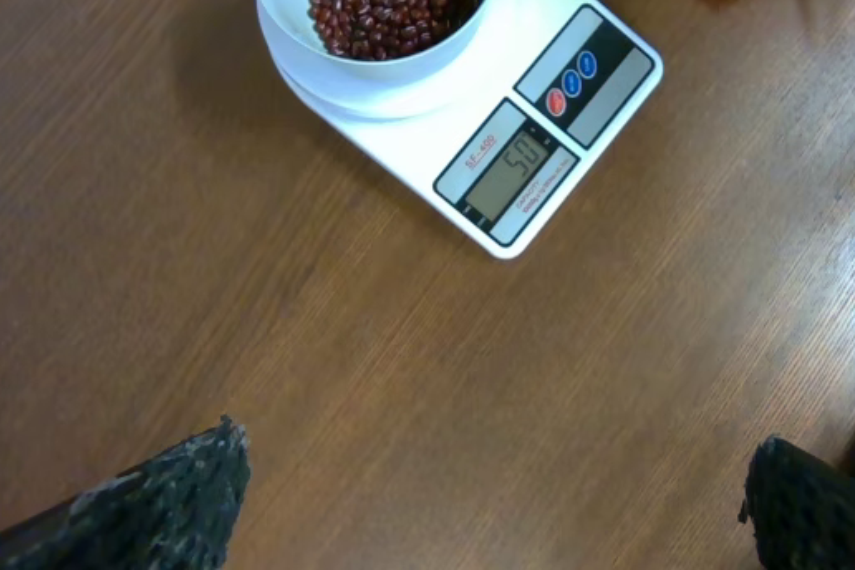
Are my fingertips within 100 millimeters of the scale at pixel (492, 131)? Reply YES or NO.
NO
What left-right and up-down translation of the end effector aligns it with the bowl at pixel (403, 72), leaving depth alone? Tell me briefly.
Roughly 50 millimeters left and 45 millimeters up.
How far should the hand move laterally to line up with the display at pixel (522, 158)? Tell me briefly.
Should be 9 millimeters right.
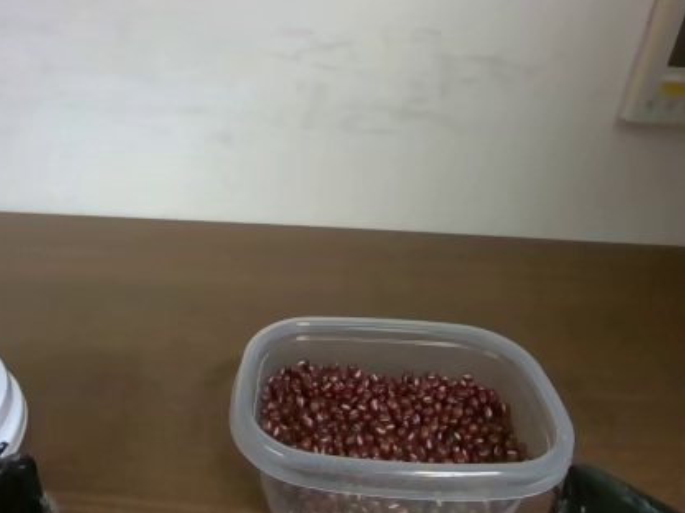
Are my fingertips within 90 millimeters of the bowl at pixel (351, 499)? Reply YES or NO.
NO
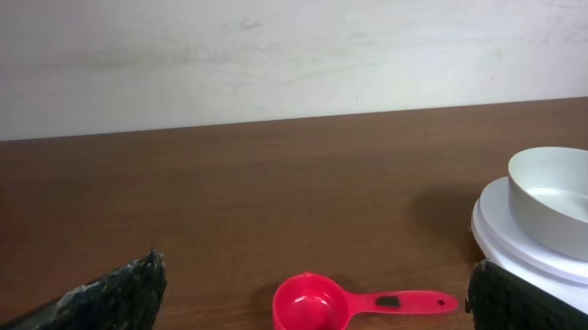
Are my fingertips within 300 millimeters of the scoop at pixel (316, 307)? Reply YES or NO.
YES
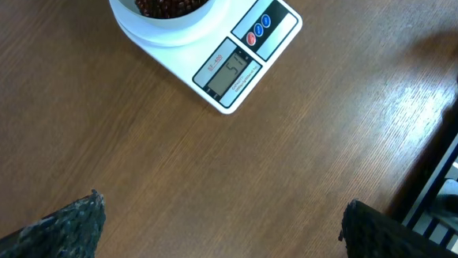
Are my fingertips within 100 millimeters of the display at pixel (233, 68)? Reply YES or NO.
NO
